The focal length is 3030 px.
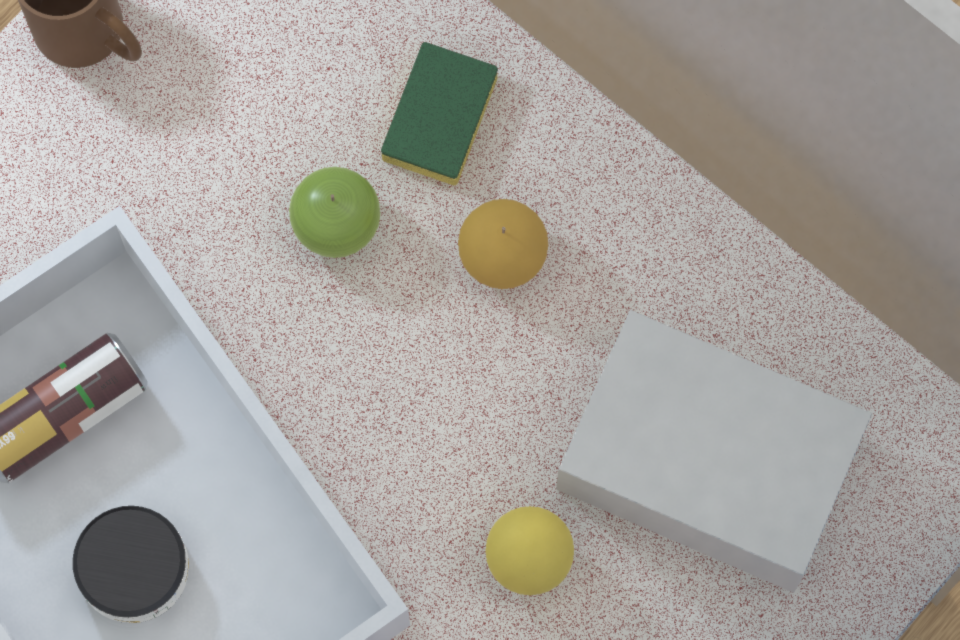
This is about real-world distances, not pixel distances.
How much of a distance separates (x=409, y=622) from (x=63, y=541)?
10.71 inches

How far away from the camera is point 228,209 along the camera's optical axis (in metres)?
2.374

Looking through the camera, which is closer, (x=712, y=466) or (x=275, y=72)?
(x=712, y=466)

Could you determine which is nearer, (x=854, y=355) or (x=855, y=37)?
(x=855, y=37)

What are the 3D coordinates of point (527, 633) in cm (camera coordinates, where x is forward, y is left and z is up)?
(228.8, -3.6, -23.7)

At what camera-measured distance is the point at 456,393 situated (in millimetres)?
2336

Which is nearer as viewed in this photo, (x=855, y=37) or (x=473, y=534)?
(x=855, y=37)

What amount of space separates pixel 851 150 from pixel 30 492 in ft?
2.211

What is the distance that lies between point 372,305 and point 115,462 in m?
0.233

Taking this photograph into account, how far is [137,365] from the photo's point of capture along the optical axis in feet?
7.519

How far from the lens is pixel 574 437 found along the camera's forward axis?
225.1 cm

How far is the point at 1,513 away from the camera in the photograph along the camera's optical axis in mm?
2308

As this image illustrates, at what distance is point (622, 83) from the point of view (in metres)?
2.504

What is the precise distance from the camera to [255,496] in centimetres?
231.2

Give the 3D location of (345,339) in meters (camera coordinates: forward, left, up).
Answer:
(2.347, 0.104, -0.015)

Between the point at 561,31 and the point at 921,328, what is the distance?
385mm

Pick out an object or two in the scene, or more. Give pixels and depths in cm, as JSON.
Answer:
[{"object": "mug", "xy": [79, 31], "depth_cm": 233.1}, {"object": "sponge", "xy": [439, 113], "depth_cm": 237.0}]

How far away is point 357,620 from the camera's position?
2.287m
